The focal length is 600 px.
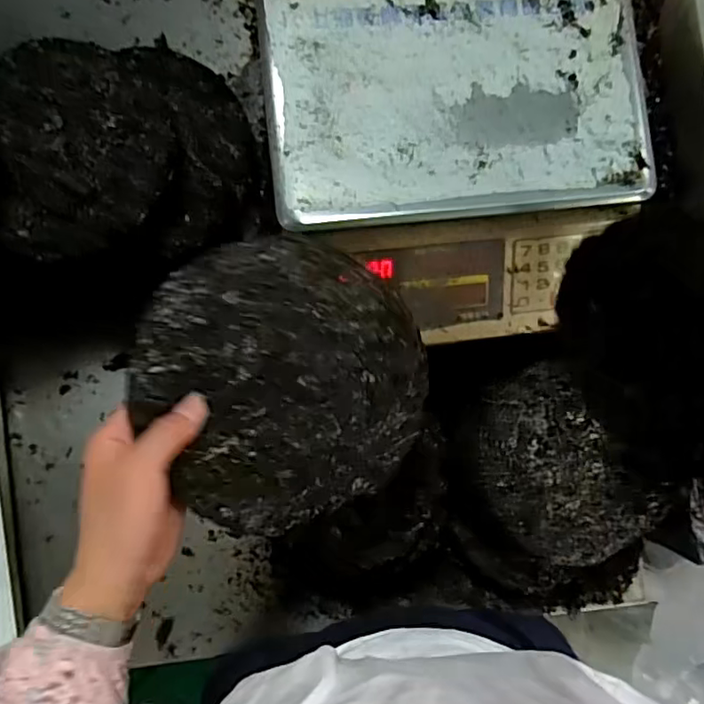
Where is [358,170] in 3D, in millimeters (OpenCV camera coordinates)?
(7, -151, 517)

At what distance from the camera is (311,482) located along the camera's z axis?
0.427 m

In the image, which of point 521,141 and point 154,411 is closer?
point 154,411

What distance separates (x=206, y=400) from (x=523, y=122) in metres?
0.354

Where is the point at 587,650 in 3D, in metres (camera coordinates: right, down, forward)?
(0.463, 0.587, 1.106)

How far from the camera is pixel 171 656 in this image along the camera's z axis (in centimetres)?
72.6

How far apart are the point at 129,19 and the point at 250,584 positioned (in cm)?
76.2

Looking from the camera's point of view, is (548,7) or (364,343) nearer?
(364,343)

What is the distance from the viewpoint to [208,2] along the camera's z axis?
34.16 inches

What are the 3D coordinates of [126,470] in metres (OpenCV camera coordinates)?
(-0.132, 0.071, 0.363)

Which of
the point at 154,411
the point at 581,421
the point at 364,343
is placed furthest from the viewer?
the point at 581,421

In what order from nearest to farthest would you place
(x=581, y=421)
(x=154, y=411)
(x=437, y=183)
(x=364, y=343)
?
(x=154, y=411)
(x=364, y=343)
(x=437, y=183)
(x=581, y=421)

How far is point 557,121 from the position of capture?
0.519m

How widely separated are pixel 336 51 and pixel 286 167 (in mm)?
110

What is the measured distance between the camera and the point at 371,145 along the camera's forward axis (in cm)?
52.0

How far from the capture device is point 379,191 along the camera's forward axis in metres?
0.513

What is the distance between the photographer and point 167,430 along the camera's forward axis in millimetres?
387

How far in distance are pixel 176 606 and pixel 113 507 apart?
1.483 feet

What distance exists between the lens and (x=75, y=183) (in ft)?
1.882

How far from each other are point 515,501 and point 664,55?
1.612ft

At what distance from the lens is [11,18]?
2.914ft

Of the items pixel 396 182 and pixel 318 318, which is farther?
pixel 396 182

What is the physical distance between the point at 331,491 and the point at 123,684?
0.173 metres
